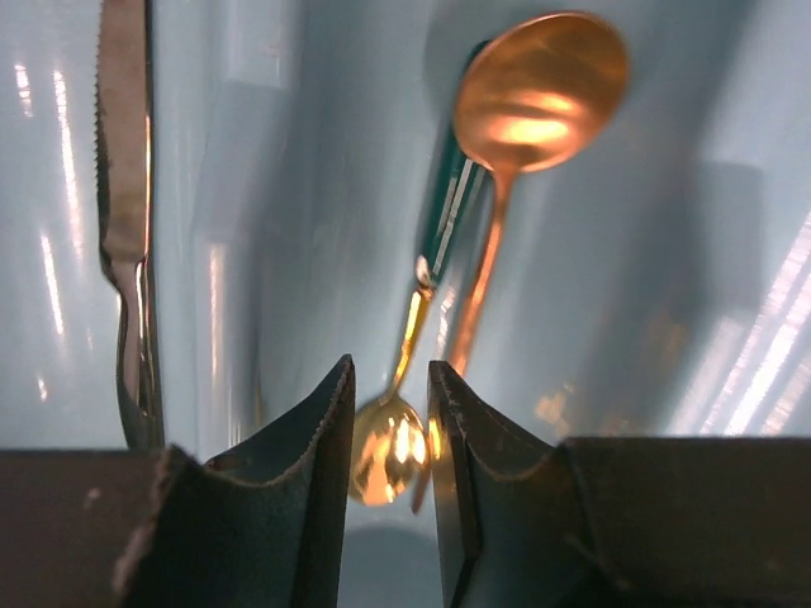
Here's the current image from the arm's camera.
From the fingertips, the nearer of the knife seen at (128,215) and the smaller green-handled gold spoon seen at (387,449) is the smaller green-handled gold spoon.
